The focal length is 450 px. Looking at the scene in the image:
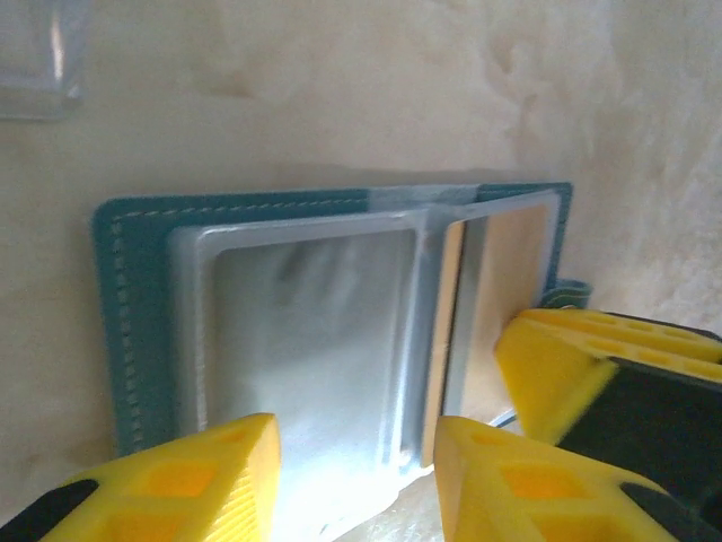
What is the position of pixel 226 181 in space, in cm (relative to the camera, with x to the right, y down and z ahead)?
(-2.6, -1.9, 8.9)

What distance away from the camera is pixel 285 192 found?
0.314 ft

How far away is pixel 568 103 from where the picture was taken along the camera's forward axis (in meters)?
0.158

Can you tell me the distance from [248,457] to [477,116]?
110mm

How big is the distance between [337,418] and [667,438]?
8.1 centimetres

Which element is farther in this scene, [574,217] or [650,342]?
[574,217]

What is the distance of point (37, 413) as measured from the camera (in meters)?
0.079

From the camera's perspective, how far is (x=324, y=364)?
0.106 metres

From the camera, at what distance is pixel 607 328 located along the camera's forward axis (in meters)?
0.146

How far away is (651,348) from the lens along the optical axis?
139 millimetres

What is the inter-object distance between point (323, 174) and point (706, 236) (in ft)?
1.124

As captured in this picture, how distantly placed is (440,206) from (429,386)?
0.054m

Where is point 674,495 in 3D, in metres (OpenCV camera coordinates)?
(0.078, 0.053, 0.106)

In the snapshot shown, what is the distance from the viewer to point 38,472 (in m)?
0.082

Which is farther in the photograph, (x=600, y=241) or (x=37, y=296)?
(x=600, y=241)

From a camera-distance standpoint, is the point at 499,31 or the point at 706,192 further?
the point at 706,192

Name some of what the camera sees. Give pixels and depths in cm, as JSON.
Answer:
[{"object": "silvery card", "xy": [304, 328], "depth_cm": 9.9}]

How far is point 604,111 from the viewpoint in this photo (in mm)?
176
